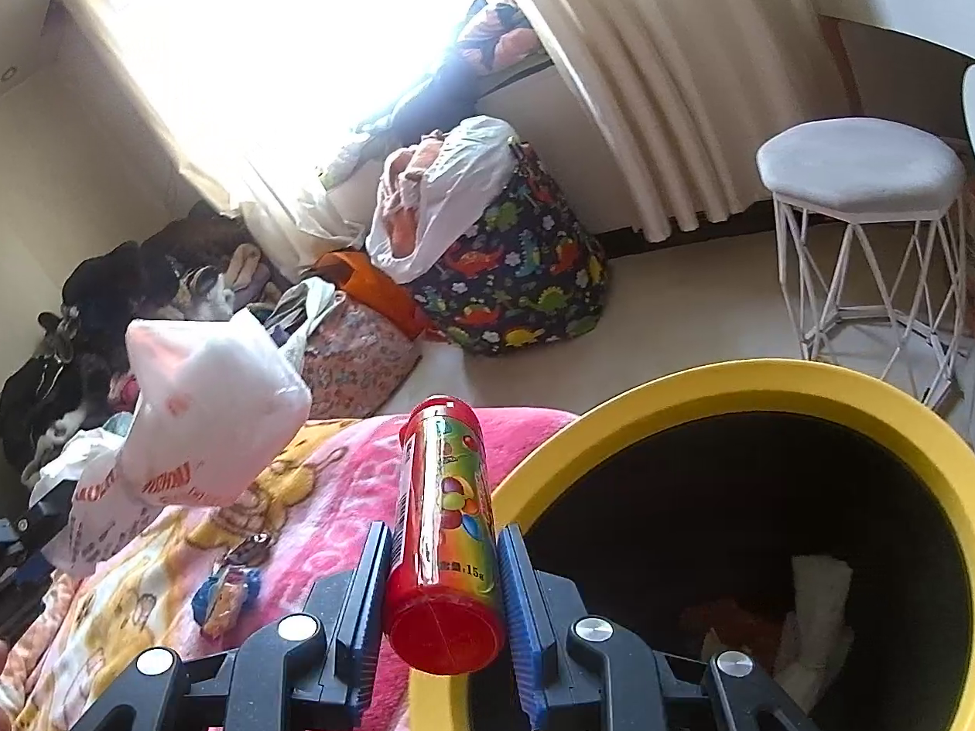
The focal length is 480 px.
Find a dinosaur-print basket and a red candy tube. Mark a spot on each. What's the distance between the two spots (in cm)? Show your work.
Dinosaur-print basket: pixel (523, 278), depth ≈ 112.2 cm
Red candy tube: pixel (441, 602), depth ≈ 9.4 cm
Offset across the image ≈ 43.6 cm
Depth offset = 112.2 - 9.4 = 102.8 cm
Straight-line distance = √(offset across the image² + depth offset²) = √(43.6² + 102.8²) = 111.7 cm
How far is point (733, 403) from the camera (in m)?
0.218
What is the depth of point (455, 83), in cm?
111.2
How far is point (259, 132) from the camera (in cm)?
145.4
